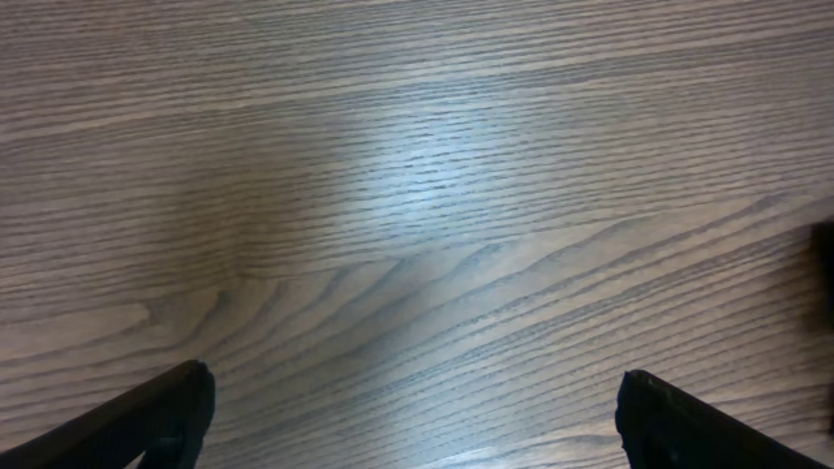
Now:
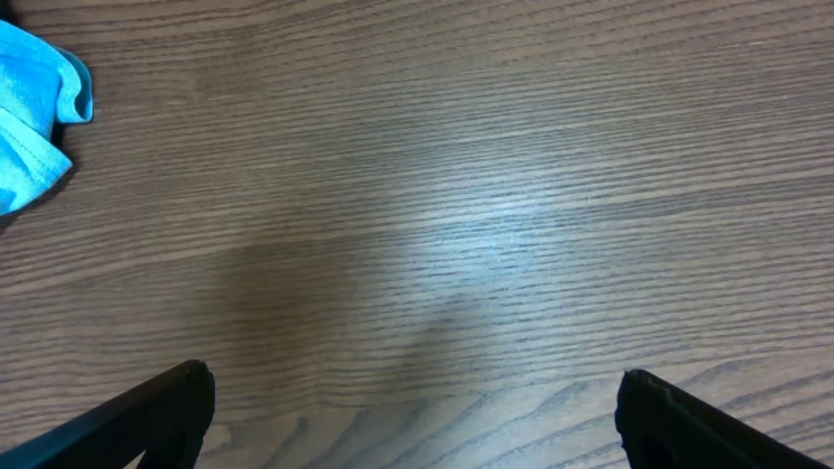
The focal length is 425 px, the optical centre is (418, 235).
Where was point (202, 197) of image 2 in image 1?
[85, 62]
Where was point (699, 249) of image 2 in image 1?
[602, 116]
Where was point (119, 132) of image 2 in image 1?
out of view
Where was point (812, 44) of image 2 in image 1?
out of view
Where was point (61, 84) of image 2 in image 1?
out of view
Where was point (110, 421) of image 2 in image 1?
on the gripper
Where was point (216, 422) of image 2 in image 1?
[132, 300]
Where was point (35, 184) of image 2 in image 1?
out of view
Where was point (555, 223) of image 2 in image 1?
[468, 90]
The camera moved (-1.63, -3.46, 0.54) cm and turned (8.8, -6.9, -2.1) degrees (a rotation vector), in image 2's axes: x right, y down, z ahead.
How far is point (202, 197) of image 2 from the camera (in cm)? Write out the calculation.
Same point in image 1: (85, 62)
Lens distortion: small
Without the rotation = (85, 62) rotated by (-8.8, 6.9, 2.1) degrees = (178, 135)
Disparity in y = 135 - 197 = -62 px
Pixels from centre = 135 - 235 = -100 px
Depth = (focal length · move down - pixels from centre · move ahead) / disparity = (425 · (-3.46) - (-100) · 0.54) / (-62) = (-1470.5 - (-54)) / (-62) = -1416.5 / (-62) = 22.8 cm
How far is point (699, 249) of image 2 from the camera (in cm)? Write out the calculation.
Same point in image 1: (602, 116)
Lens distortion: small
Without the rotation = (602, 116) rotated by (-8.8, 6.9, 2.1) degrees = (663, 187)
Disparity in y = 187 - 249 = -62 px
Pixels from centre = 187 - 235 = -48 px
Depth = (focal length · move down - pixels from centre · move ahead) / disparity = (425 · (-3.46) - (-48) · 0.54) / (-62) = (-1470.5 - (-25.92)) / (-62) = -1444.58 / (-62) = 23.3 cm
